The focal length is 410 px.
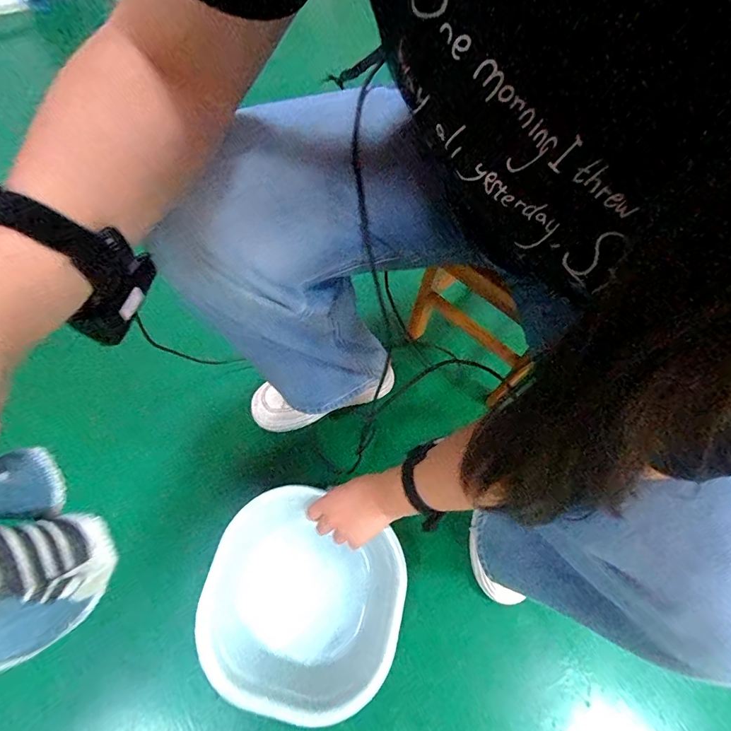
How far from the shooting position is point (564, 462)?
306 millimetres

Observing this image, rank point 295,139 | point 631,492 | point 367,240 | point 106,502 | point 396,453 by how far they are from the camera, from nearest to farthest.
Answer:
point 631,492 → point 295,139 → point 367,240 → point 106,502 → point 396,453

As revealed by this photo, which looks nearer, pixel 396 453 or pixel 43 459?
pixel 43 459

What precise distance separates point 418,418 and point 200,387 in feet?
1.364

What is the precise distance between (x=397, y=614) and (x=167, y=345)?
0.518 meters

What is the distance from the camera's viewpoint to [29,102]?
1830 mm

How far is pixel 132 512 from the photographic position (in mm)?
654

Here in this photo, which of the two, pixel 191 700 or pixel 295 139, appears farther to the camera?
pixel 191 700

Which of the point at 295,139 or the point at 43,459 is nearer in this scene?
the point at 43,459

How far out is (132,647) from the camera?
581mm

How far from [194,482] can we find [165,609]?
7.41 inches

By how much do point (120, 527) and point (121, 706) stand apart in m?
0.225

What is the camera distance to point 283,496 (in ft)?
1.874

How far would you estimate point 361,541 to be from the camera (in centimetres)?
51.8

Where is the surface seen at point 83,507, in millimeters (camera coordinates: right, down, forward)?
(-423, 211, 621)

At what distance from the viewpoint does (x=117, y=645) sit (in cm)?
57.4

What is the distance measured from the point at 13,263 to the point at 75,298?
0.037 meters

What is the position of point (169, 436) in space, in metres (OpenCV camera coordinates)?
(-0.341, 0.122, 0.718)

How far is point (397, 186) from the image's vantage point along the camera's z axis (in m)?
0.399

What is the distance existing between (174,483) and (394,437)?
1.303 ft

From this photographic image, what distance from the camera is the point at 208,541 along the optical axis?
0.697 meters

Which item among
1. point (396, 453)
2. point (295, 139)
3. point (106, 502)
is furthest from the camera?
point (396, 453)

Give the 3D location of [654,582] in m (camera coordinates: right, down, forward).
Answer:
(0.177, 0.133, 0.251)
